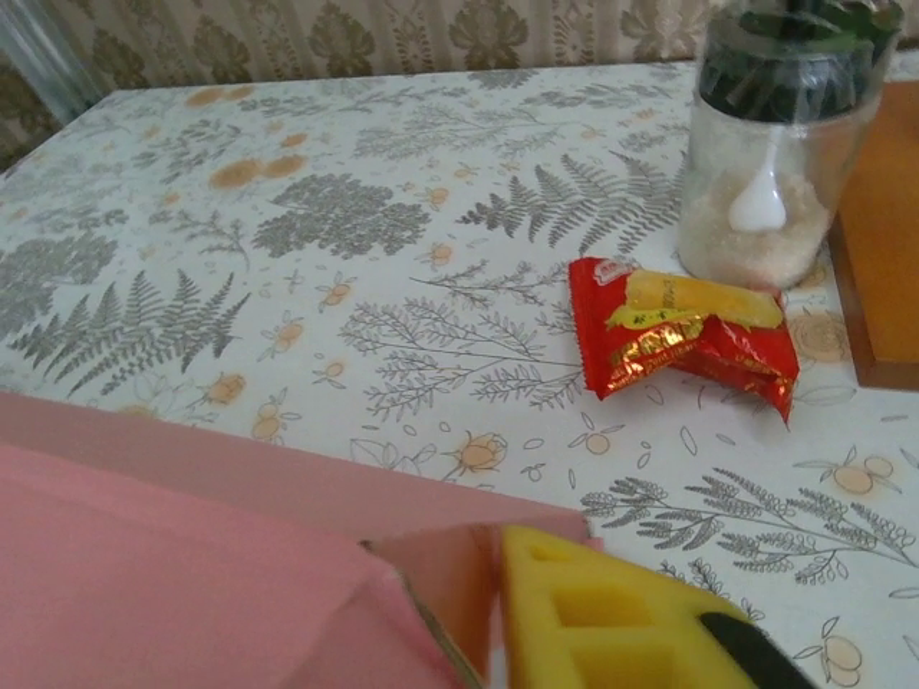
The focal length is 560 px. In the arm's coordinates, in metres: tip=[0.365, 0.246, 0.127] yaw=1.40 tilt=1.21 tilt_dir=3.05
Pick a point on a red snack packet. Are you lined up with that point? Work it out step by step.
Red snack packet: pixel (642, 322)
Going straight down, the gripper lands: below the picture
Gap right in the picture: about 0.055 m
Gap up in the picture: about 0.115 m
Picture right, in the arm's axes = (cos(yaw), sin(yaw)) = (cos(1.40), sin(1.40)) = (0.170, 0.985)
Picture up, in the arm's axes = (-sin(yaw), cos(yaw)) = (-0.985, 0.170)
Move = gap right * picture right + gap up * picture up = 0.055 * (0.170, 0.985) + 0.115 * (-0.985, 0.170) = (-0.104, 0.074) m
New position = tip + move = (0.365, 0.246) + (-0.104, 0.074) = (0.261, 0.320) m
Length of the move = sqrt((-0.104)^2 + 0.074^2) = 0.128 m
Lined up (within 0.02 m)? 0.128 >= 0.02, so no
